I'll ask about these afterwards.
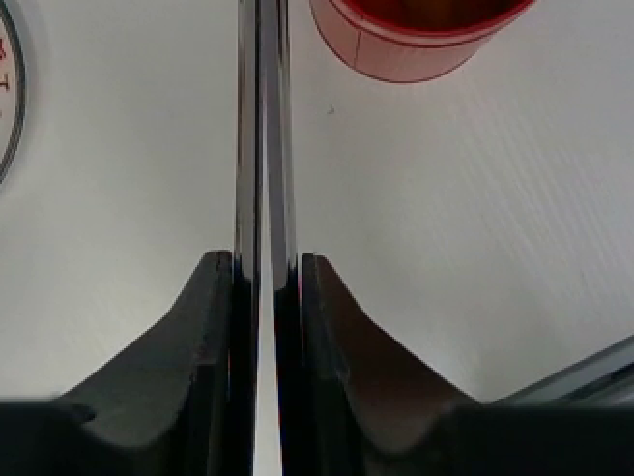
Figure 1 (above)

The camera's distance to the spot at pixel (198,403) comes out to 80 mm.
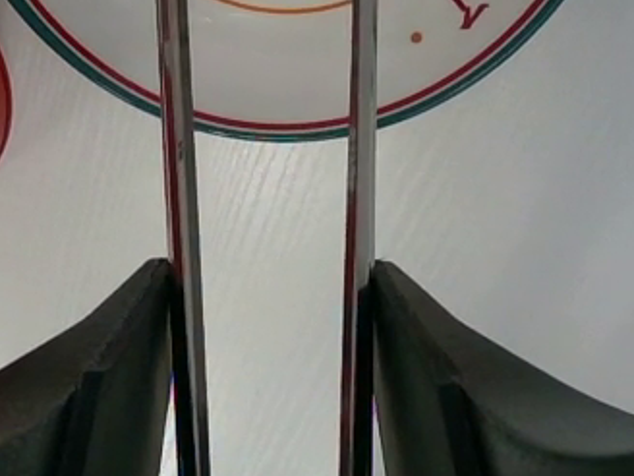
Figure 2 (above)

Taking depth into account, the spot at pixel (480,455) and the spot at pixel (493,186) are 221 mm apart.
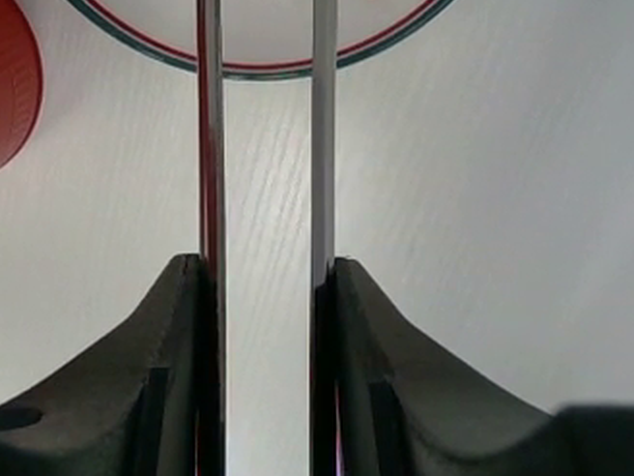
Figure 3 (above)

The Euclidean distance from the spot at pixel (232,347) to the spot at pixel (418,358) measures 278 mm.
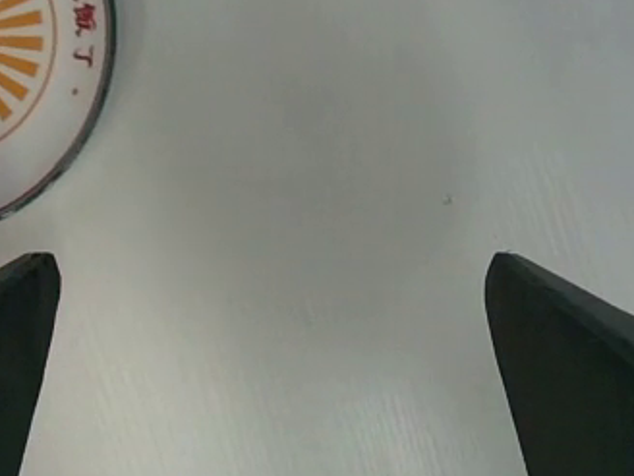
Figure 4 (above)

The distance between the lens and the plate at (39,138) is 369 mm.
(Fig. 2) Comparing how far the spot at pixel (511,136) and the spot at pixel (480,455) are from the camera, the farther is the spot at pixel (511,136).
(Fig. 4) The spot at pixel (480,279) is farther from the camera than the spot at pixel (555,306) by 260 mm.
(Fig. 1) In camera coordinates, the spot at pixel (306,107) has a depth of 422 mm.
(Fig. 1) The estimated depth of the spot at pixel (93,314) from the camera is 438 mm.
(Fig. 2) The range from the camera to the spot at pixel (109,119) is 270 mm.
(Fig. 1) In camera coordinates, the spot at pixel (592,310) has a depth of 429 mm.
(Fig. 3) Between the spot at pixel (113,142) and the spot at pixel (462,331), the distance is 181 mm.
